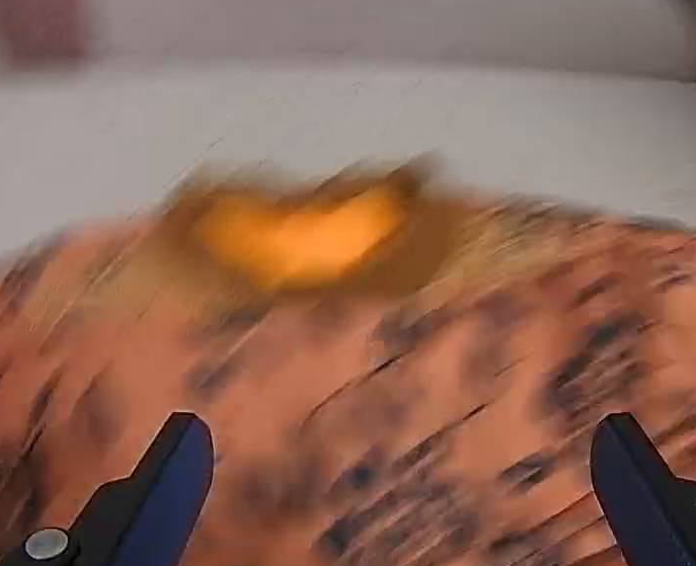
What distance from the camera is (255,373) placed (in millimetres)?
267

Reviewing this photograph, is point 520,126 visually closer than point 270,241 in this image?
No

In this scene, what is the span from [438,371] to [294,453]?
81 mm

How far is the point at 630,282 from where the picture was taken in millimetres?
339

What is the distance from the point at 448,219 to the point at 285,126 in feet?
0.43

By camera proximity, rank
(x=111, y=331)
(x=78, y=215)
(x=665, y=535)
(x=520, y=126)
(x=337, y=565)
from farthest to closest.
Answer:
(x=520, y=126)
(x=78, y=215)
(x=111, y=331)
(x=337, y=565)
(x=665, y=535)

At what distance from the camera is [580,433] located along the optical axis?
0.28 m

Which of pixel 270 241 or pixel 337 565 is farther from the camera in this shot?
pixel 270 241

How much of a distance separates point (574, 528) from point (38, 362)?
0.827 feet

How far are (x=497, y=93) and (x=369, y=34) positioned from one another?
0.11 m

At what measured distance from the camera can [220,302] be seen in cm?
28.4

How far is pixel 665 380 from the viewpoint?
0.30 metres

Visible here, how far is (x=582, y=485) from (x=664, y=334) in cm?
11.7

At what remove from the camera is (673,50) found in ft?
1.72

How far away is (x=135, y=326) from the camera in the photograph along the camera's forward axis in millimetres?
269

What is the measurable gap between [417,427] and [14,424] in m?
0.18

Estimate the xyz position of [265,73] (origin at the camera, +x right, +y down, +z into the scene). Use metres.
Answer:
(-0.063, -0.154, 0.431)

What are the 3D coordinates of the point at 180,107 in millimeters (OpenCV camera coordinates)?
(-115, -117, 391)

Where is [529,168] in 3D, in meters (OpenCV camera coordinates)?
(0.127, -0.080, 0.410)

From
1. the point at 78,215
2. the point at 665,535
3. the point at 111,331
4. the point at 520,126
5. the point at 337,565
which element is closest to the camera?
the point at 665,535

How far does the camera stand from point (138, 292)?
0.916ft

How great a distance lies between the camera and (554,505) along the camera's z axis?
25.3cm

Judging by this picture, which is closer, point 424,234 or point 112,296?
point 112,296
